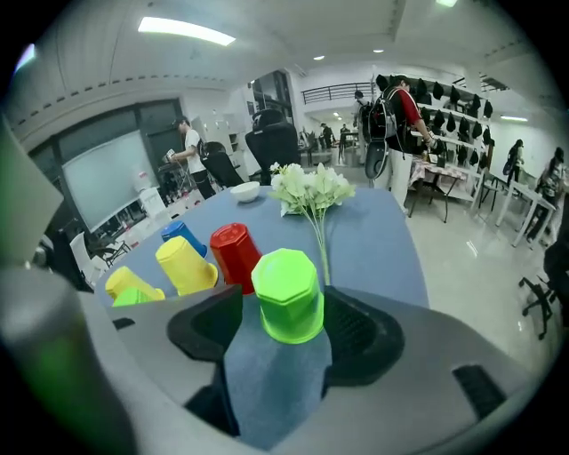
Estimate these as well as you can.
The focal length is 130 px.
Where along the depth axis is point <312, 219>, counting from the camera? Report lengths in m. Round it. 0.29 metres
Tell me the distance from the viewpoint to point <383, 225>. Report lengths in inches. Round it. 9 inches
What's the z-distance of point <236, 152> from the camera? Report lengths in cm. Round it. 298 centimetres
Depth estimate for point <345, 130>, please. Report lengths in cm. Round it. 308 centimetres
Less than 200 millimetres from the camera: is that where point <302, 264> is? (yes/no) yes
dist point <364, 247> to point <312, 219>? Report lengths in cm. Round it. 12 centimetres
